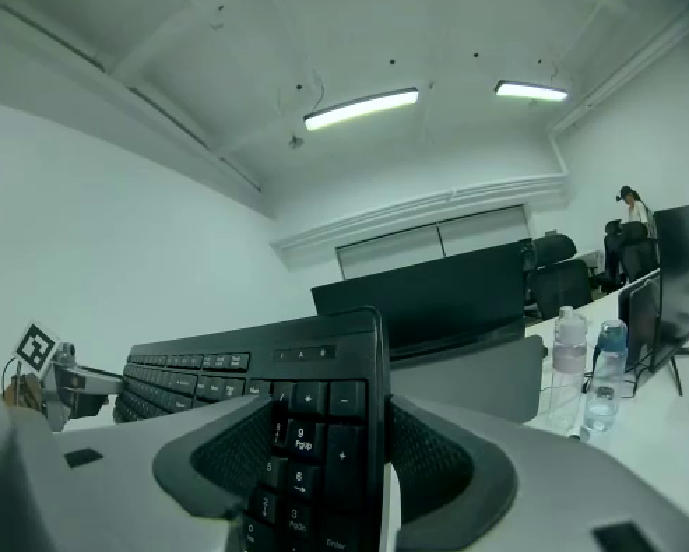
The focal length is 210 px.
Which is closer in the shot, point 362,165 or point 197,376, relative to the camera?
point 197,376

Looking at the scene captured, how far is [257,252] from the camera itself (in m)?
2.595

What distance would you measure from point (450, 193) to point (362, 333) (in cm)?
319.7

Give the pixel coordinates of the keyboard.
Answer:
(203, 364)

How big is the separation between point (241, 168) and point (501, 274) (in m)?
3.413

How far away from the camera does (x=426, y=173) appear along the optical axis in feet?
9.602

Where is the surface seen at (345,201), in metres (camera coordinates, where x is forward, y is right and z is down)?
(3.144, 0.029, -1.122)

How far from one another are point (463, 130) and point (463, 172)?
2.491 feet

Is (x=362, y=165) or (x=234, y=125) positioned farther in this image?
(x=362, y=165)

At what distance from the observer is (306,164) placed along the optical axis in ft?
10.498

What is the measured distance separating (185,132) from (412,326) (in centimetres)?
292.2

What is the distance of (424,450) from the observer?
69 millimetres

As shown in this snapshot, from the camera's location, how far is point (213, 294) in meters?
1.558

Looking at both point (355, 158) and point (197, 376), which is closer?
point (197, 376)

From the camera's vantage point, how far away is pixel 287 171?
3.254m

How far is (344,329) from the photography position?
0.369 feet

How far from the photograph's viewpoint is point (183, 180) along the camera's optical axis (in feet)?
5.153

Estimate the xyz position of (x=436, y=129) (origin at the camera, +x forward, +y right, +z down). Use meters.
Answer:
(2.836, 1.432, -2.260)
